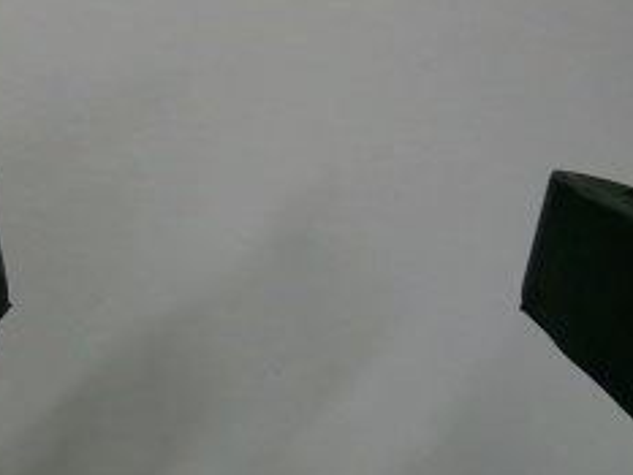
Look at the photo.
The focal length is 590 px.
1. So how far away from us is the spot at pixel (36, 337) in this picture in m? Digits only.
0.137
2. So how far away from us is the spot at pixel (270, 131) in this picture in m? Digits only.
0.184
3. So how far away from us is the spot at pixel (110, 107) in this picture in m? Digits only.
0.174
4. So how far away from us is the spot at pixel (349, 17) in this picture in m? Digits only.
0.216
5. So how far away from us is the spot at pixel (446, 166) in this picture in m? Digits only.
0.194
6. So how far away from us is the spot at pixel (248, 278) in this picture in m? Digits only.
0.159
